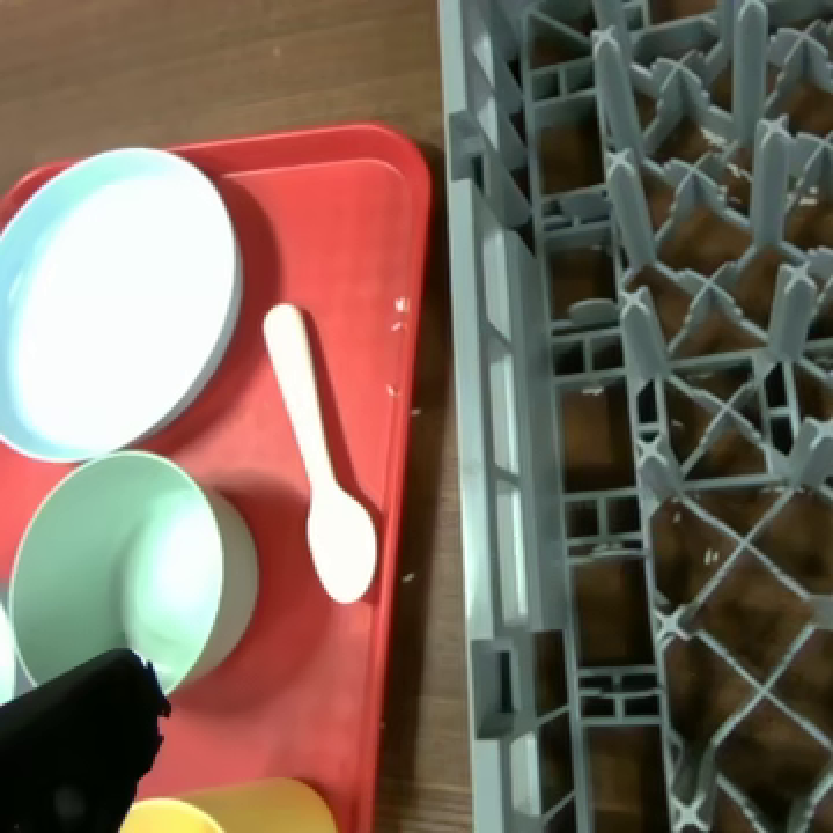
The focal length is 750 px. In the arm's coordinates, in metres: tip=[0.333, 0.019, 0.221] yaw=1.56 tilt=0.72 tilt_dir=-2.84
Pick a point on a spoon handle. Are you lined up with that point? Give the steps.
Spoon handle: pixel (285, 332)
Where the gripper would land if lowered straight down: (650, 635)
Error right in the picture ≈ -0.180 m
Error up in the picture ≈ 0.147 m
Picture right, in the arm's axes = (cos(yaw), sin(yaw)) = (cos(1.56), sin(1.56)) = (0.011, 1.000)
Picture up, in the arm's axes = (-sin(yaw), cos(yaw)) = (-1.000, 0.011)
Move = error right × picture right + error up × picture up = -0.180 × (0.011, 1.000) + 0.147 × (-1.000, 0.011) = (-0.149, -0.178) m
Goal = tip + move = (0.333, 0.019) + (-0.149, -0.178) = (0.184, -0.159) m
Distance to move = √((-0.149)² + (-0.178)²) = 0.232 m
Lined up (within 0.02 m)? 0.232 ≥ 0.02, so no
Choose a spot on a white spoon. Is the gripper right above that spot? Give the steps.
White spoon: pixel (341, 528)
Where the gripper would land if lowered straight down: (650, 635)
Error right in the picture ≈ -0.140 m
Error up in the picture ≈ 0.045 m
Picture right, in the arm's axes = (cos(yaw), sin(yaw)) = (cos(1.56), sin(1.56)) = (0.011, 1.000)
Picture up, in the arm's axes = (-sin(yaw), cos(yaw)) = (-1.000, 0.011)
Move = error right × picture right + error up × picture up = -0.140 × (0.011, 1.000) + 0.045 × (-1.000, 0.011) = (-0.047, -0.140) m
Goal = tip + move = (0.333, 0.019) + (-0.047, -0.140) = (0.286, -0.121) m
Distance to move = √((-0.047)² + (-0.140)²) = 0.148 m
Lined up (within 0.02 m)? 0.148 ≥ 0.02, so no
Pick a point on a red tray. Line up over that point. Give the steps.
Red tray: pixel (325, 188)
Where the gripper would land if lowered straight down: (650, 635)
Error right in the picture ≈ -0.165 m
Error up in the picture ≈ 0.230 m
Picture right, in the arm's axes = (cos(yaw), sin(yaw)) = (cos(1.56), sin(1.56)) = (0.011, 1.000)
Picture up, in the arm's axes = (-sin(yaw), cos(yaw)) = (-1.000, 0.011)
Move = error right × picture right + error up × picture up = -0.165 × (0.011, 1.000) + 0.230 × (-1.000, 0.011) = (-0.232, -0.162) m
Goal = tip + move = (0.333, 0.019) + (-0.232, -0.162) = (0.101, -0.143) m
Distance to move = √((-0.232)² + (-0.162)²) = 0.283 m
Lined up before the move (within 0.02 m)? 0.283 ≥ 0.02, so no
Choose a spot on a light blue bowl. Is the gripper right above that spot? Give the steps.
Light blue bowl: pixel (109, 281)
Where the gripper would land if lowered straight down: (650, 635)
Error right in the picture ≈ -0.304 m
Error up in the picture ≈ 0.193 m
Picture right, in the arm's axes = (cos(yaw), sin(yaw)) = (cos(1.56), sin(1.56)) = (0.011, 1.000)
Picture up, in the arm's axes = (-sin(yaw), cos(yaw)) = (-1.000, 0.011)
Move = error right × picture right + error up × picture up = -0.304 × (0.011, 1.000) + 0.193 × (-1.000, 0.011) = (-0.196, -0.302) m
Goal = tip + move = (0.333, 0.019) + (-0.196, -0.302) = (0.137, -0.283) m
Distance to move = √((-0.196)² + (-0.302)²) = 0.360 m
Lined up (within 0.02 m)? 0.360 ≥ 0.02, so no
